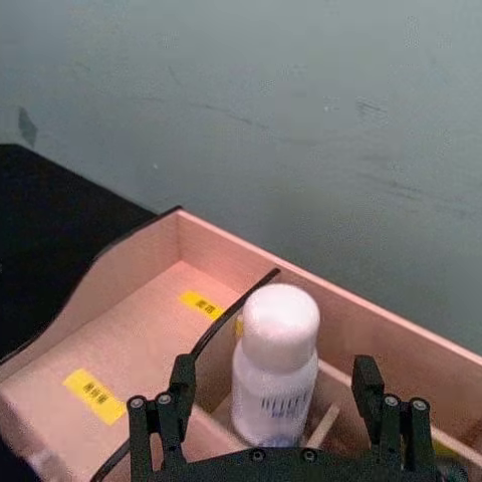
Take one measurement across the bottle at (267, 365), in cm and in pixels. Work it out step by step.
True size ≈ 4.2 cm
Edges: (233, 364), (317, 367)
Apparent size = √((317 − 233)² + (367 − 364)²) = 84 px
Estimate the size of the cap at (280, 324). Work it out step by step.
True size ≈ 3.9 cm
Edges: (277, 370), (283, 284)
Apparent size = √((283 − 277)² + (370 − 284)²) = 86 px
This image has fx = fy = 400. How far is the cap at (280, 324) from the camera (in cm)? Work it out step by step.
Depth = focal length × true size ÷ apparent size = 400 × 3.9 ÷ 86 = 18.1 cm
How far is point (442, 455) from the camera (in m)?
0.201
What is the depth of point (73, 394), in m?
0.256
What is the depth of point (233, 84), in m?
0.392
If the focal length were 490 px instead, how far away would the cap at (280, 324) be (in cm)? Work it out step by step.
Depth = focal length × true size ÷ apparent size = 490 × 3.9 ÷ 86 = 22.2 cm
